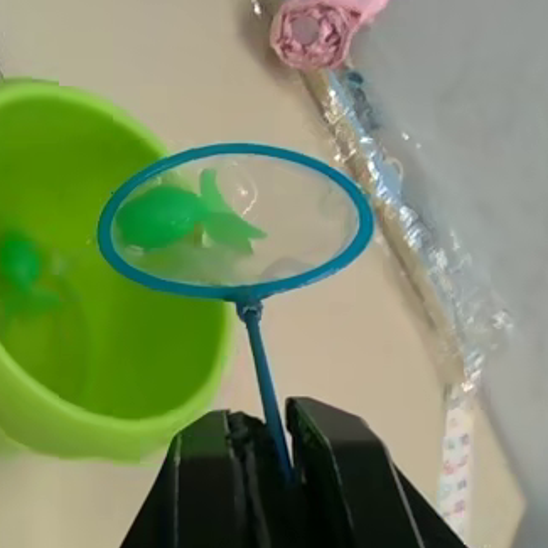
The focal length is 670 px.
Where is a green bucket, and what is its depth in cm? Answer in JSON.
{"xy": [95, 378], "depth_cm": 26.4}
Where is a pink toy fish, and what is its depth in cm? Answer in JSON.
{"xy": [324, 10], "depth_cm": 48.0}
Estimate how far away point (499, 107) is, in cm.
56.8
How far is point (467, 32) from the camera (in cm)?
55.4
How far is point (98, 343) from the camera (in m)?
0.270
